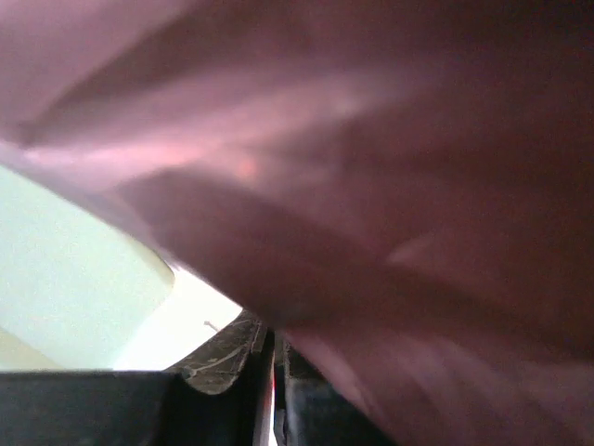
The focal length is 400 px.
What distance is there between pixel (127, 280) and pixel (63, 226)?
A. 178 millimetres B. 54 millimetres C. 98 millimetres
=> B
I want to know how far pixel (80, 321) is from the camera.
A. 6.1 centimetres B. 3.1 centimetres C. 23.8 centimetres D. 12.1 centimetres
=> C
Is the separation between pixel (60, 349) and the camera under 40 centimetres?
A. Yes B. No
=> A
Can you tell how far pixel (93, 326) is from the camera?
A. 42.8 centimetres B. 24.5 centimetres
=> B
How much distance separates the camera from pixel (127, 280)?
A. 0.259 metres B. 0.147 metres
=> A
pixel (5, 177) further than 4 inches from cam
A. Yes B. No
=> A
